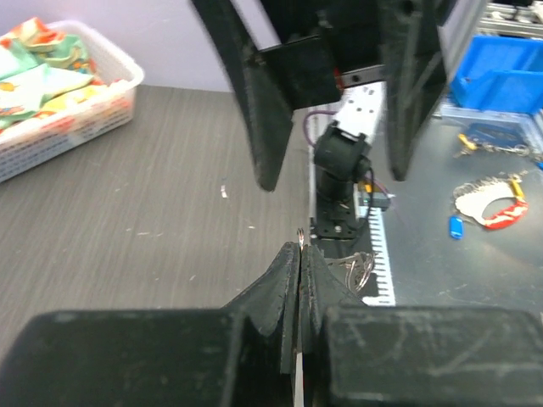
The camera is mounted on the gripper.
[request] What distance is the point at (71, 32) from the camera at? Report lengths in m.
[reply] 0.77 m
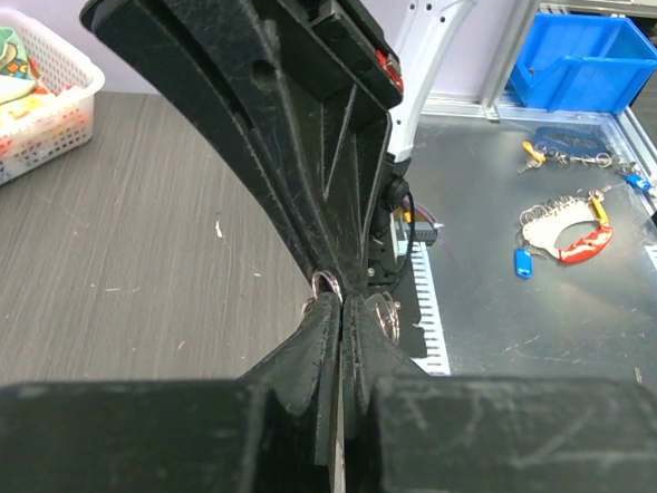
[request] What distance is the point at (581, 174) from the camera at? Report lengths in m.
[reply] 0.78 m
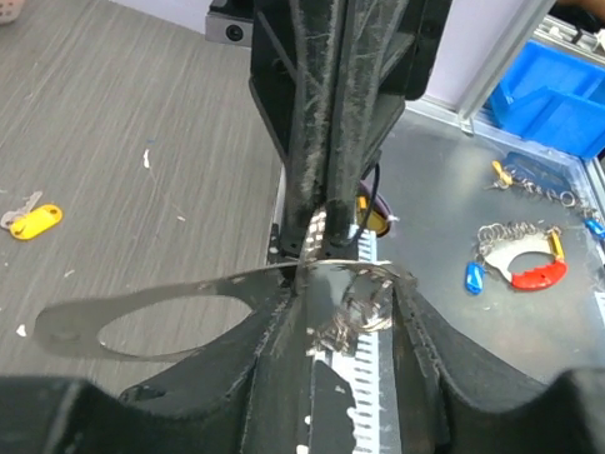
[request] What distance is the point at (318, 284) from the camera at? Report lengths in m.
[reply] 0.13 m
